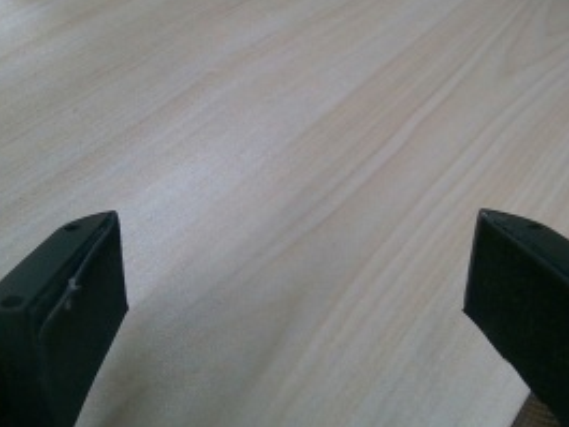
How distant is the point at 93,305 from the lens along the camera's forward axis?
80mm

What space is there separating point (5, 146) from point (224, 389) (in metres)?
0.10

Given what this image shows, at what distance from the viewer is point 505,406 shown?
145 millimetres

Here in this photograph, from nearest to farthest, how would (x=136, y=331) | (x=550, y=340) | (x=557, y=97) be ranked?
(x=550, y=340) < (x=136, y=331) < (x=557, y=97)

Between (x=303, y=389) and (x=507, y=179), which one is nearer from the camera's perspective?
(x=303, y=389)

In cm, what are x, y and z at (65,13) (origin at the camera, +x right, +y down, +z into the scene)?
(-7.8, -7.1, 15.9)

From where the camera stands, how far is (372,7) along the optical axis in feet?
0.66

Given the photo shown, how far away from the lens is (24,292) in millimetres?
64

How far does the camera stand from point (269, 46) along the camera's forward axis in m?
0.18

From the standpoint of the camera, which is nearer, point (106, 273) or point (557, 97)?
point (106, 273)

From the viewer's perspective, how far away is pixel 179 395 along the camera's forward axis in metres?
0.12

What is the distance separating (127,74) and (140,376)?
0.325ft

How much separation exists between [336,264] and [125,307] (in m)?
0.07

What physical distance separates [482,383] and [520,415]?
15mm

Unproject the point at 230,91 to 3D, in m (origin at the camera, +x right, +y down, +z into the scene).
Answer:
(-0.019, -0.044, 0.164)

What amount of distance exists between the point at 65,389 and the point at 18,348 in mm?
12

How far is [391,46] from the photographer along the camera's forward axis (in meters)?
0.20

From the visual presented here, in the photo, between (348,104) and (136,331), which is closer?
(136,331)

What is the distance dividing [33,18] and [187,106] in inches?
2.47

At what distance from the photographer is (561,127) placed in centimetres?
20.1

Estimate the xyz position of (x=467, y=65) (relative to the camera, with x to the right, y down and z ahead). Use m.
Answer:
(0.077, -0.063, 0.202)

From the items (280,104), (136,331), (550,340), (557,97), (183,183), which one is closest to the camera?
(550,340)

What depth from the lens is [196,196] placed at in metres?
0.14
